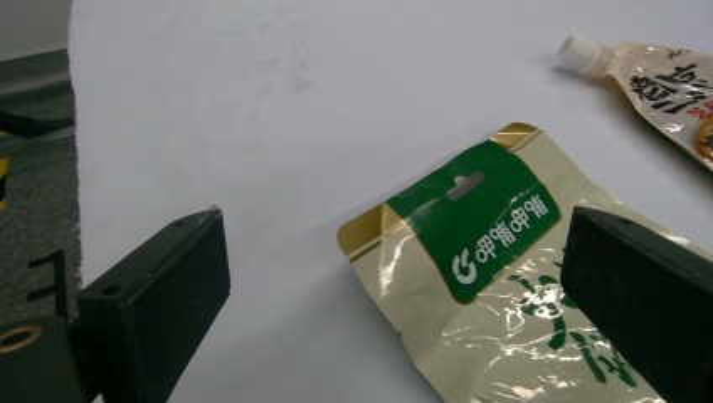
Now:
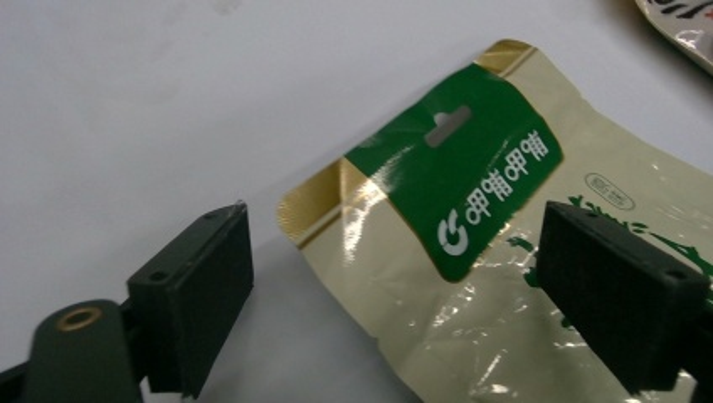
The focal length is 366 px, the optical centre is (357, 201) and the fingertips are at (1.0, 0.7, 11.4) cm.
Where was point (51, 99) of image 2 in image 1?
[171, 148]
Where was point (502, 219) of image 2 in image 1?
[505, 260]
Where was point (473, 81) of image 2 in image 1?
[487, 153]
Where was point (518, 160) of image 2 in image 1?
[522, 216]
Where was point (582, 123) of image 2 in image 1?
[578, 191]
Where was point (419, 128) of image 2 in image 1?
[443, 186]
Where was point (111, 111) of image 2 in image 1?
[212, 159]
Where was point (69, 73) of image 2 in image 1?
[185, 130]
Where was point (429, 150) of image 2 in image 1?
[450, 203]
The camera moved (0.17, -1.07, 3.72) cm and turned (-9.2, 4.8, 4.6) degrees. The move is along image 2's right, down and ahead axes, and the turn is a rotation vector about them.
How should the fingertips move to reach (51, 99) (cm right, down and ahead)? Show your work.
In image 1: (171, 148)
Lens distortion: small
With the camera's turn undone = (171, 148) rotated by (9.2, -4.8, -4.6) degrees = (117, 100)
Parallax in x = 117 − 51 = 66 px
Pixels from centre = 117 − 357 = -240 px
Depth = (focal length × move right − pixels from centre × move ahead) / parallax = (366 × 0.17 − (-240) × 3.72) / 66 = (62.22 − (-892.8)) / 66 = 955.02 / 66 = 14.5 cm
Right of the camera ≈ -12.3 cm
Down from the camera ≈ -4.1 cm
Offset = (right, down, depth) − fingertips = (-12.3, -4.1, 14.5) − (1.0, 0.7, 11.4) = (-13.3, -4.8, 3.1) cm
Is that point where the fingertips would close? no
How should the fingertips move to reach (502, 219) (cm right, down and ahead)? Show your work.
In image 1: (505, 260)
Lens distortion: small
With the camera's turn undone = (505, 260) rotated by (9.2, -4.8, -4.6) degrees = (471, 190)
Parallax in x = 471 − 502 = -31 px
Pixels from centre = 471 − 357 = 114 px
Depth = (focal length × move right − pixels from centre × move ahead) / parallax = (366 × 0.17 − 114 × 3.72) / (-31) = (62.22 − 424.08) / (-31) = -361.86 / (-31) = 11.7 cm
Right of the camera = (x − centre x) × depth / focal length = (502 − 357) × 11.7 / 366 = 4.6 cm
Down from the camera = (y − centre y) × depth / focal length = (219 − 201) × 11.7 / 366 = 0.6 cm
Offset = (right, down, depth) − fingertips = (4.6, 0.6, 11.7) − (1.0, 0.7, 11.4) = (3.6, -0.1, 0.3) cm
Is that point where the fingertips would close? maybe
